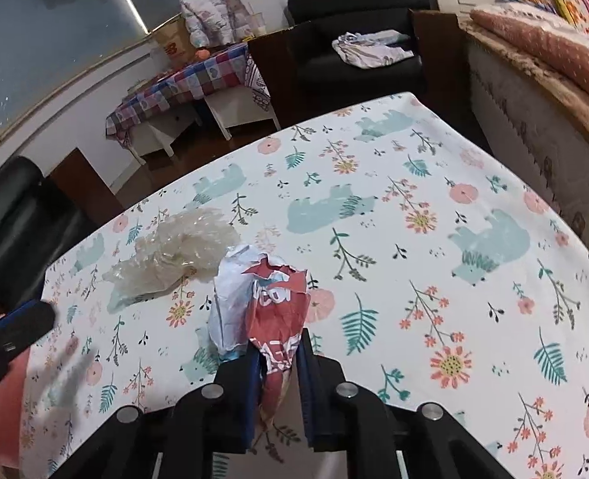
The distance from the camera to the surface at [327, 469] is 8.8 centimeters.
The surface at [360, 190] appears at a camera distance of 19.8 centimeters.
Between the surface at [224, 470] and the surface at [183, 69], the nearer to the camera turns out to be the surface at [224, 470].
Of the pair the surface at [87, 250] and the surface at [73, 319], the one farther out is the surface at [87, 250].
